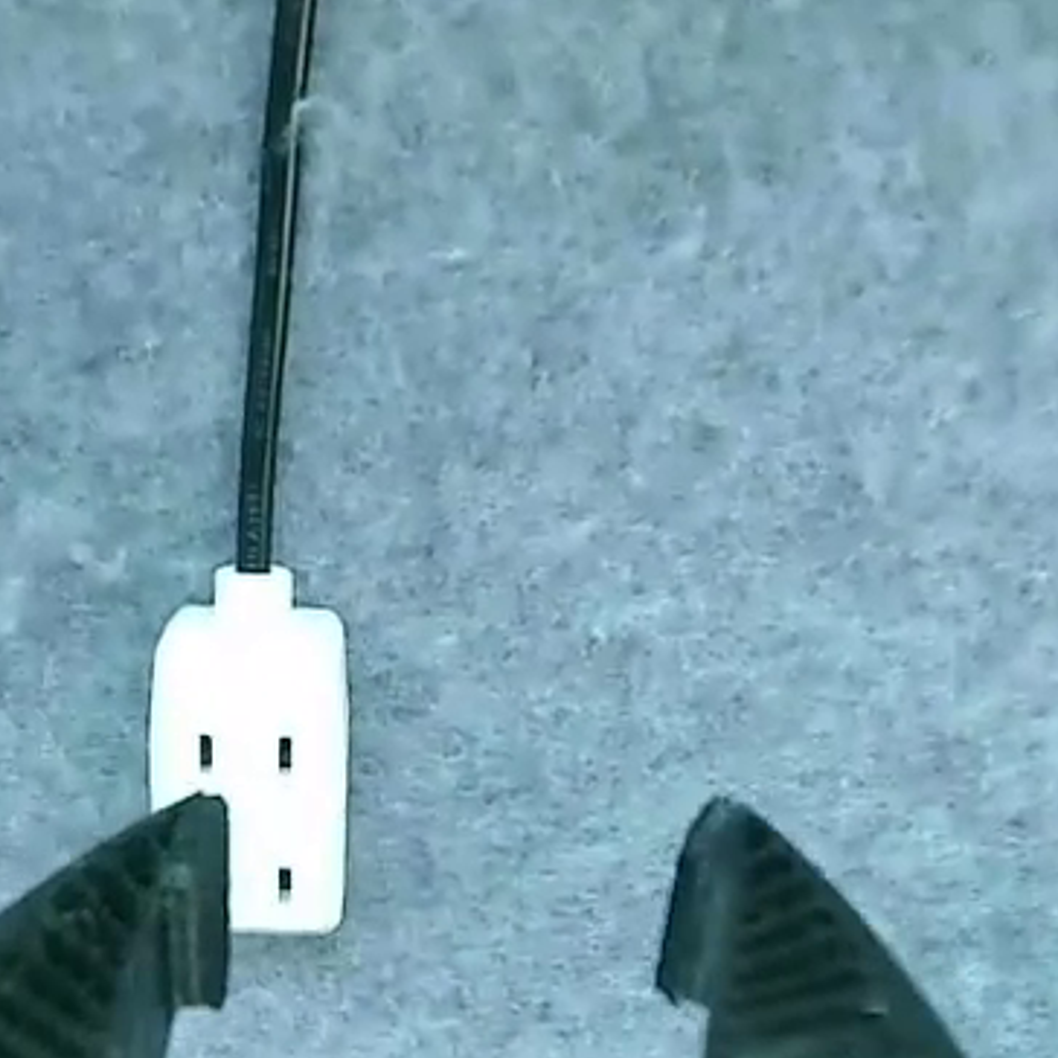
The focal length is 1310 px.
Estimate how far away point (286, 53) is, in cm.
17.6
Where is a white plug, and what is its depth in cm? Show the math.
Location: (248, 716)
Opposite edges: (248, 574), (248, 931)
Span in pixels = 931 - 574 = 357 px
True span ≈ 5.7 cm
Distance = focal length · true span / span in pixels = 1310 · 5.7 / 357 = 20.9 cm
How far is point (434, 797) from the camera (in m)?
0.22
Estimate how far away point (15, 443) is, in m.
0.20
